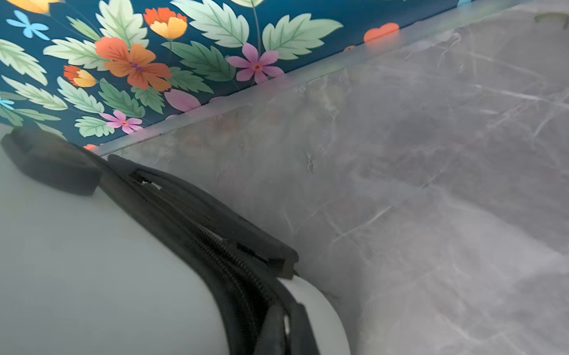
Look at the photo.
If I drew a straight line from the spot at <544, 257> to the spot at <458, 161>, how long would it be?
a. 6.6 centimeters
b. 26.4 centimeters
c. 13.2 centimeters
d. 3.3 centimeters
a.

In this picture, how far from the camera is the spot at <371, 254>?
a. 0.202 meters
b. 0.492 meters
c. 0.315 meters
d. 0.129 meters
a.

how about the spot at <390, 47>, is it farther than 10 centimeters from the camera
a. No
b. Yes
b.

